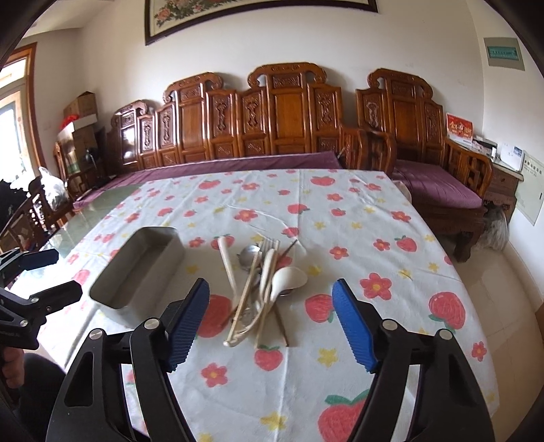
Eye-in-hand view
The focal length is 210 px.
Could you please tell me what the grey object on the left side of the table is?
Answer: It is an empty, open rectangular tub lying tilted on the table.
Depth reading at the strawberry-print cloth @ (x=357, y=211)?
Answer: Seen from the camera, the strawberry-print cloth @ (x=357, y=211) lies at a depth of 47.9 cm.
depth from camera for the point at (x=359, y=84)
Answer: From the lens, the point at (x=359, y=84) is about 106.9 cm away.
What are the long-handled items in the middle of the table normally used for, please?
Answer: Cooking and serving food
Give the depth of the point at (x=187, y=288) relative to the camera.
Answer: The distance between the lens and the point at (x=187, y=288) is 32.9 cm.
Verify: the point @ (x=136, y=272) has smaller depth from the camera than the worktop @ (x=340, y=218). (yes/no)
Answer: yes
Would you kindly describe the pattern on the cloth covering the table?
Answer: Strawberries and small flowers on white
